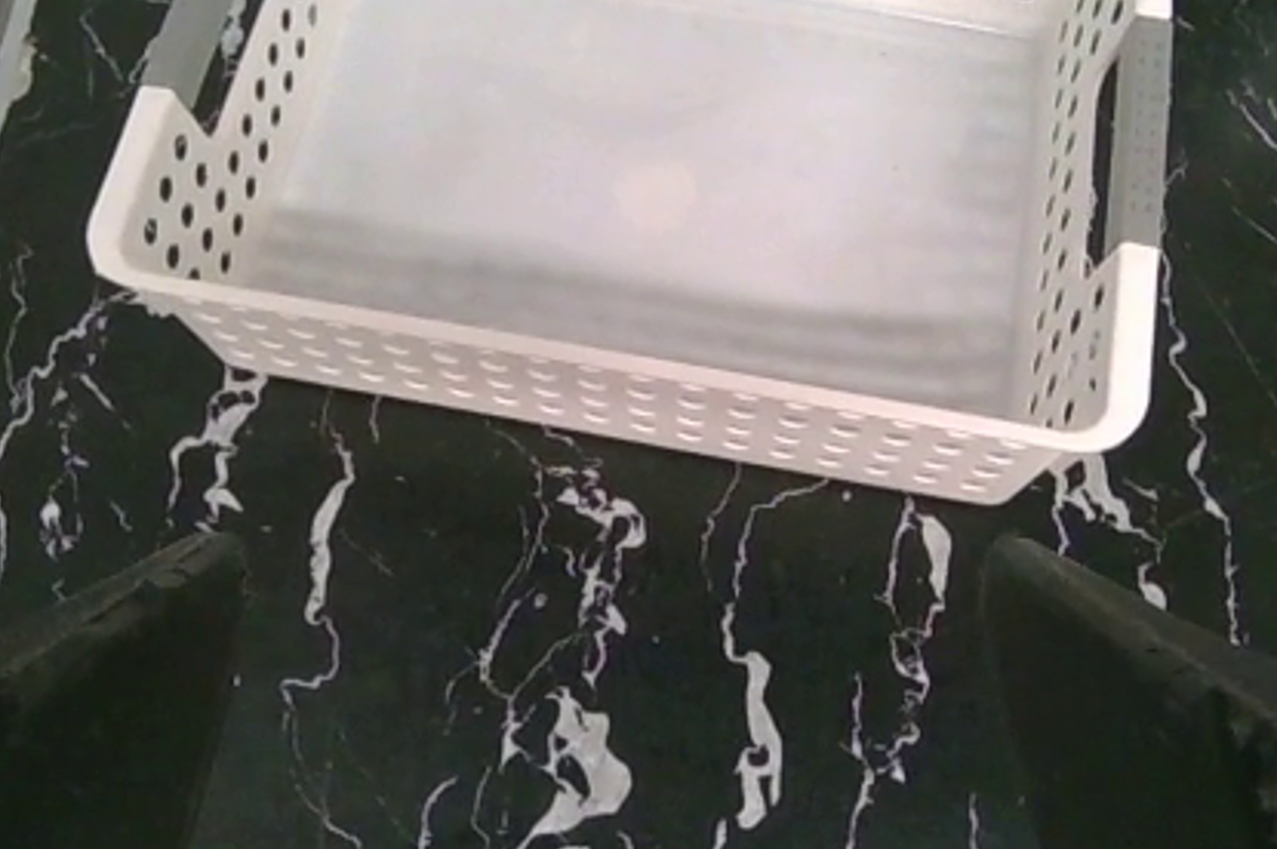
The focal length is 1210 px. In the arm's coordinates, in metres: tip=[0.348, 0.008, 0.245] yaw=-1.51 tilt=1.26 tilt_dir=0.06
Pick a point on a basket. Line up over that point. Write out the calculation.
Basket: pixel (712, 124)
Spot straight below the gripper: (613, 769)
Error right in the image ≈ 0.034 m
Error up in the image ≈ 0.227 m
Image right, in the arm's axes = (cos(yaw), sin(yaw)) = (cos(-1.51), sin(-1.51)) = (0.061, -0.998)
Image up, in the arm's axes = (-sin(yaw), cos(yaw)) = (0.998, 0.061)
Move = error right × image right + error up × image up = 0.034 × (0.061, -0.998) + 0.227 × (0.998, 0.061) = (0.229, -0.020) m
Target = tip + move = (0.348, 0.008) + (0.229, -0.020) = (0.577, -0.012) m
Distance to move = √(0.229² + (-0.020)²) = 0.230 m
Lined up before the move (within 0.02 m)? 0.230 ≥ 0.02, so no
